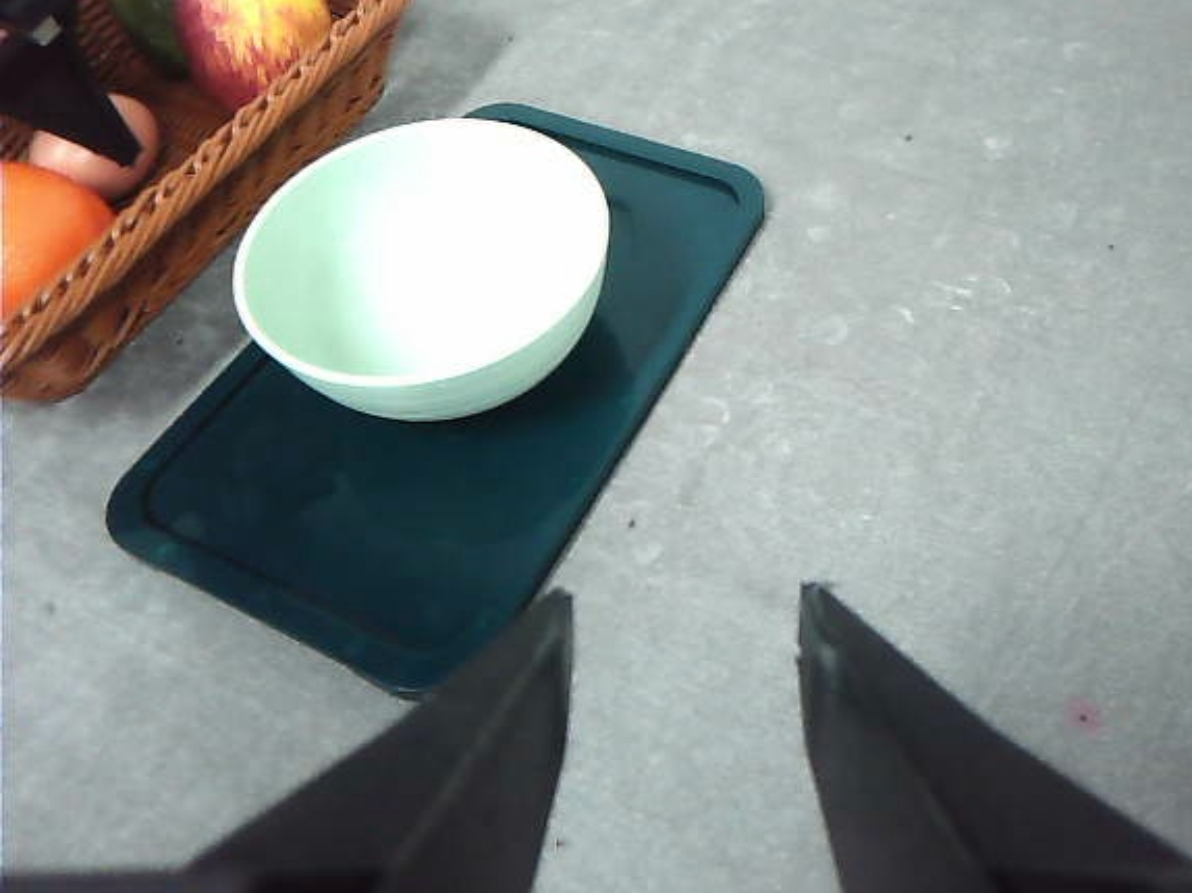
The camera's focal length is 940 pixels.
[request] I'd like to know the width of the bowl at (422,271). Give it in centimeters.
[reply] 12.8 cm
